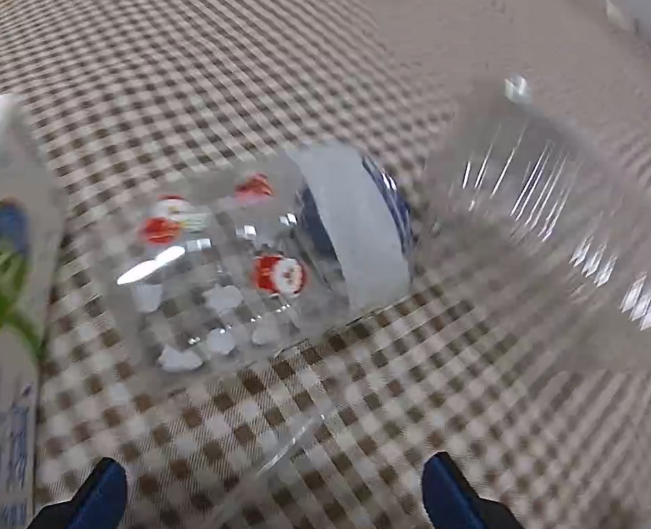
Point 15,517 appears at a camera distance of 91 mm.
Measured in 3D, the distance from point 123,476 to point 147,384 is 51 mm.
Of point 172,354 and point 123,476, the one farther from the camera is point 172,354.
Measured from the camera, the closer of point 632,441 and point 147,384 is point 147,384.
The distance between the lens and point 432,278 is 192 mm.
